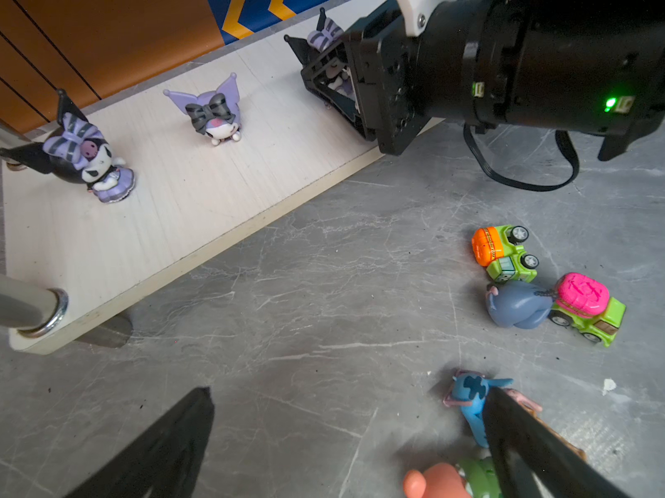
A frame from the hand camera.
Prompt: Let me check the distance from point column 240, row 178 to point column 381, row 201. Use inches. Leave out the unit.
Response: 5.3

Prompt: Let me check the distance from point column 109, row 206 to point column 249, row 274. Use inches. Leave out the unit.
Response: 4.6

Prompt: Let me check the distance from point column 643, row 81 to point column 449, row 344. Use inches. Leave out the unit.
Response: 7.0

Prompt: Find the depth of point column 249, row 274. Use inches. Leave out the unit.
Response: 10.4

Prompt: Point column 381, row 201 is less than 5 inches from camera, true? (Y/N)
Response: N

Prompt: Give the depth of point column 653, row 393 relative to the camera. Use inches. Leave out the unit.
Response: 7.4

Prompt: Who's farther from the camera here, point column 109, row 206 or point column 643, row 81?
Response: point column 109, row 206

